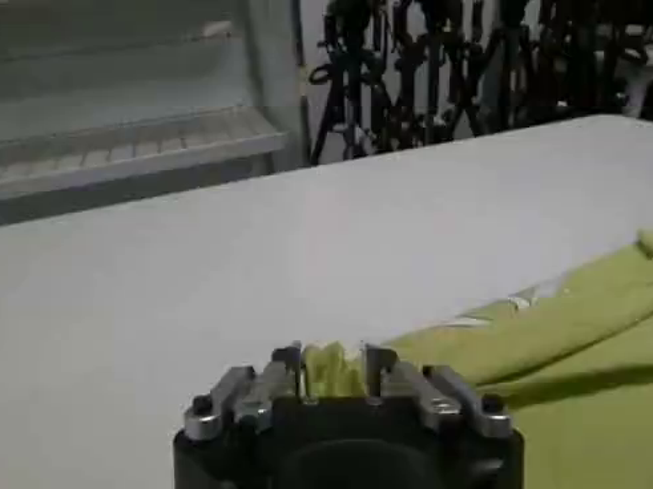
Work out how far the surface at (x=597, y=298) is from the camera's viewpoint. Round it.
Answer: About 0.32 meters.
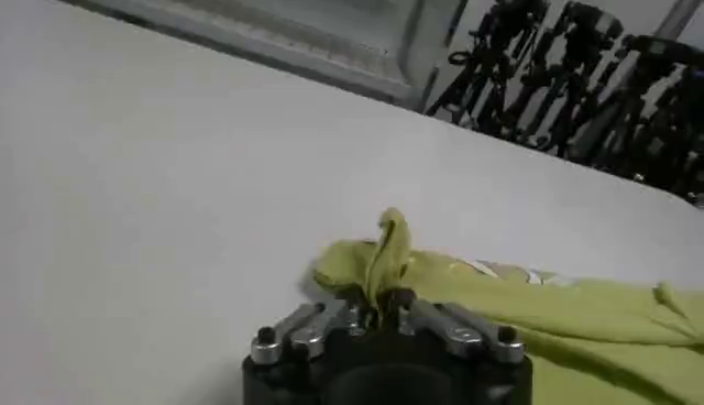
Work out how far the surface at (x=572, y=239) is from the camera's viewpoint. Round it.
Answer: About 0.40 meters.
